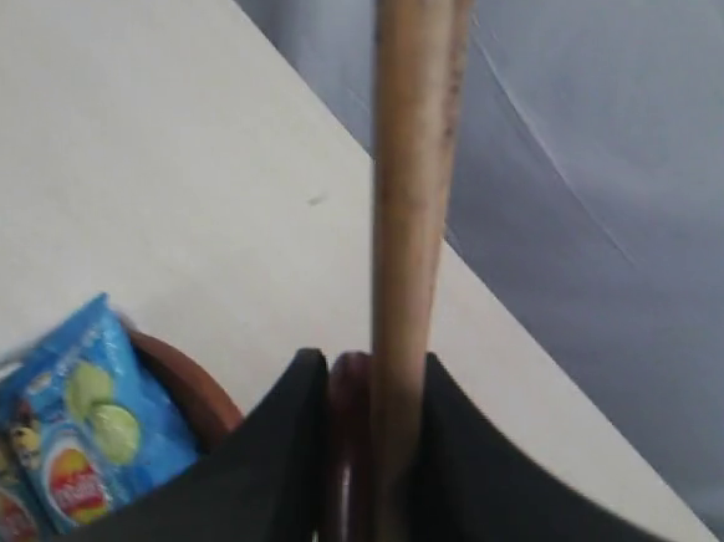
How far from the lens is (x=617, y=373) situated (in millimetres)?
759

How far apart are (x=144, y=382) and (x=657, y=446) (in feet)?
2.25

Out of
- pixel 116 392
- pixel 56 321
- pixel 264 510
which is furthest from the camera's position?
pixel 56 321

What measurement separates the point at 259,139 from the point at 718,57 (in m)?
0.42

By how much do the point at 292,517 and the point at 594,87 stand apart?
661 millimetres

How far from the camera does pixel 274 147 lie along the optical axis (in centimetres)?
47.8

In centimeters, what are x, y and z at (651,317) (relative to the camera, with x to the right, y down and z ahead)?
(32.1, 5.1, 69.9)

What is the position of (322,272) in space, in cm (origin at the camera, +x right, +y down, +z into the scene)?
(-3.0, 0.1, 46.3)

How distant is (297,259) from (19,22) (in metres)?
0.25

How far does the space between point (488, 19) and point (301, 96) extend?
0.28m

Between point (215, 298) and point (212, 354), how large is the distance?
0.04 meters

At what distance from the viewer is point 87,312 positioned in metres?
0.26

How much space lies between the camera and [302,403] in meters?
0.09

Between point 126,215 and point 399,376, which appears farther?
point 126,215

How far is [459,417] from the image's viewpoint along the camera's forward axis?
9.2 centimetres

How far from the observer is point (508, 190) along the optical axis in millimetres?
755

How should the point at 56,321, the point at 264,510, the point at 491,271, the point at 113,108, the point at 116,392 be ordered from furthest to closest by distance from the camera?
1. the point at 491,271
2. the point at 113,108
3. the point at 56,321
4. the point at 116,392
5. the point at 264,510

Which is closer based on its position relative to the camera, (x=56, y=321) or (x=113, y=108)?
(x=56, y=321)

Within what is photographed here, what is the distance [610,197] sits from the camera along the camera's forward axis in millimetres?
674

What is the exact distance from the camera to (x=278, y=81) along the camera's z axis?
19.71 inches

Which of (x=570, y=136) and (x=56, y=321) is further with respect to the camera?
(x=570, y=136)

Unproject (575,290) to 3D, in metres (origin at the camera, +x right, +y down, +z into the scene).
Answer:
(0.258, 0.023, 0.754)

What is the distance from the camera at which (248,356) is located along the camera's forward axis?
0.41 m
